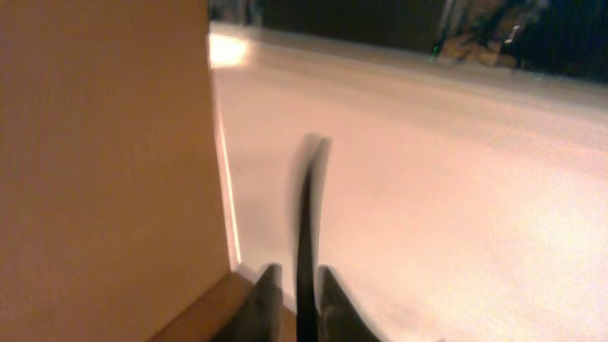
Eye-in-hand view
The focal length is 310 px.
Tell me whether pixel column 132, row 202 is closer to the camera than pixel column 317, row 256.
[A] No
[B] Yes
[B] Yes
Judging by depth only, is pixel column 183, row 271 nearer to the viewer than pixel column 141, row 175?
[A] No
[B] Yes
[A] No
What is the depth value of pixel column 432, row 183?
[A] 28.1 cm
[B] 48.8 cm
[A] 28.1 cm
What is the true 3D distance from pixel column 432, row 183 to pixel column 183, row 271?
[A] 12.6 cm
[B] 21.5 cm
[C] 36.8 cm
[C] 36.8 cm
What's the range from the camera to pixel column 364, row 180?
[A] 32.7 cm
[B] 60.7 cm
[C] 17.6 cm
[A] 32.7 cm
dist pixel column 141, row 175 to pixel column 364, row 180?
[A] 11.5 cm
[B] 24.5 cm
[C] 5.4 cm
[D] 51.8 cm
[B] 24.5 cm
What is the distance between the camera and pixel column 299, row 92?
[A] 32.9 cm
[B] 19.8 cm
[A] 32.9 cm
